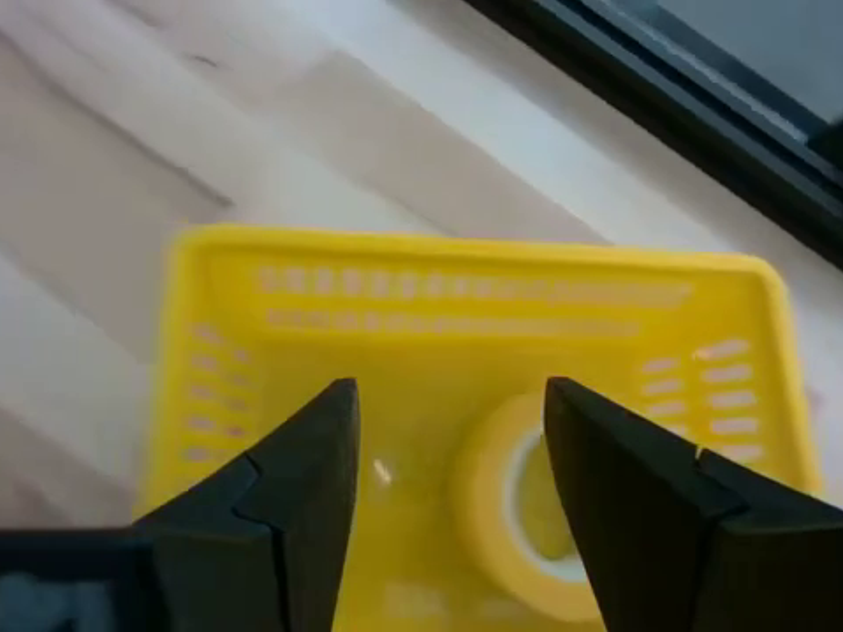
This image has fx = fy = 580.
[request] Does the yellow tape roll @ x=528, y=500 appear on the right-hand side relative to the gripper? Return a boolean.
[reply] True
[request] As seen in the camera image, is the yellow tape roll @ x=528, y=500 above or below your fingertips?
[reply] Below
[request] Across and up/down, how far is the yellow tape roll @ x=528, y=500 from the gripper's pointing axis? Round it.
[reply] 2 centimeters to the right; 6 centimeters down
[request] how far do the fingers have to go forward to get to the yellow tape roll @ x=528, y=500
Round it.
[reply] ~4 centimeters
